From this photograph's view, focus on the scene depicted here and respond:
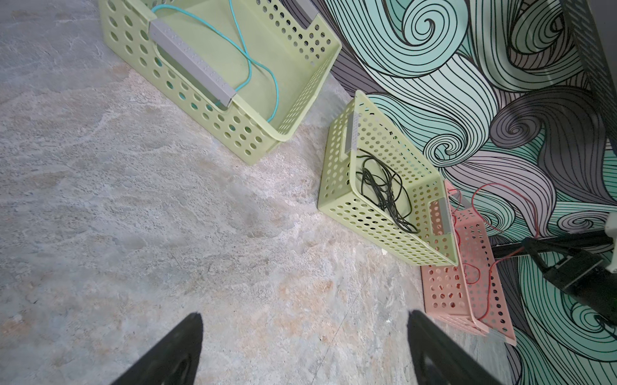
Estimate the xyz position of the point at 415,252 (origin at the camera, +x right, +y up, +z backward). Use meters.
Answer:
(0.199, -0.093, -0.384)

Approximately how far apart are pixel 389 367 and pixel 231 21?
566mm

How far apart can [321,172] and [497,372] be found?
25.62 inches

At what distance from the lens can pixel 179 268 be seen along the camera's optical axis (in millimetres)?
206

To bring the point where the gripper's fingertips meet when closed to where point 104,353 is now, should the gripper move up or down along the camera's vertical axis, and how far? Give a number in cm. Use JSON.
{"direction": "down", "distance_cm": 5.9}

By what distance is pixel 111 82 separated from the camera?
0.22m

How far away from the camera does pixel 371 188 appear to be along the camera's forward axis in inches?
17.61

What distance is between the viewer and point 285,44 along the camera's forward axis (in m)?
0.41

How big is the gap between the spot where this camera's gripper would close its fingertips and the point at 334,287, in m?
0.23

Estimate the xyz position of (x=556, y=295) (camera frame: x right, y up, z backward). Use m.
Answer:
(0.753, -0.274, -0.642)

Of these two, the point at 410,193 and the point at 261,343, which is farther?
the point at 410,193

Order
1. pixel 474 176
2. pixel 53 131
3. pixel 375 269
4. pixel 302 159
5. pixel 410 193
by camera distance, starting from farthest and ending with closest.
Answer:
pixel 474 176, pixel 410 193, pixel 375 269, pixel 302 159, pixel 53 131

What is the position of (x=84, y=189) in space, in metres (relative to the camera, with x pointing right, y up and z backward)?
(-0.187, 0.006, -0.183)

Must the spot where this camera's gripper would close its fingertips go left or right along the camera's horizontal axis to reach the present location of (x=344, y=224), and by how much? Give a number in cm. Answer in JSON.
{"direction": "right", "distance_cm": 6.6}

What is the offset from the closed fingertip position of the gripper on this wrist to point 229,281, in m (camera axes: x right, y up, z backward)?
(-0.079, -0.033, -0.134)

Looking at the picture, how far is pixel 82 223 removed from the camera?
176 millimetres

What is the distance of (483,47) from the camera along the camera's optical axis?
43.3 centimetres

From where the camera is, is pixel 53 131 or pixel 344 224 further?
pixel 344 224

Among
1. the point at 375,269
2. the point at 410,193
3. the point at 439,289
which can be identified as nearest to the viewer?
the point at 375,269

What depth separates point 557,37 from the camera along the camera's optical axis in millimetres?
393

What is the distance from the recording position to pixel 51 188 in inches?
6.77

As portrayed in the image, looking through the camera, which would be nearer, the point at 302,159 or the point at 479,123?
the point at 302,159

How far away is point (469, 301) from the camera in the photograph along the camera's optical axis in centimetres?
37.7

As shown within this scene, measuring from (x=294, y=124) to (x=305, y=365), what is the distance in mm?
257

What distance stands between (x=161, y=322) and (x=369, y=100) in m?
0.41

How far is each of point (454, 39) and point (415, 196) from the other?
0.31 meters

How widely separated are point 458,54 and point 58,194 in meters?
0.65
